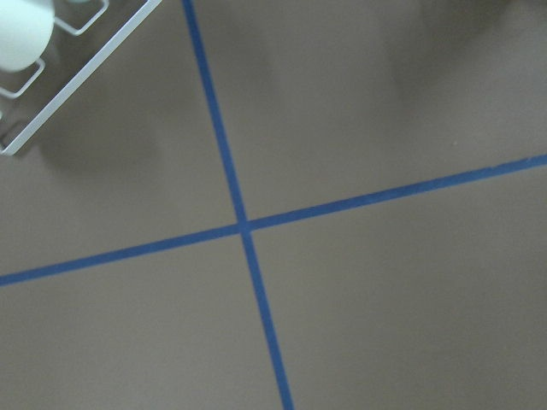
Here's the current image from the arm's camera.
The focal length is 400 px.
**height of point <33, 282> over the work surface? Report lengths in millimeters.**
0 millimeters.

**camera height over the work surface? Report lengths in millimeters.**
363 millimeters.

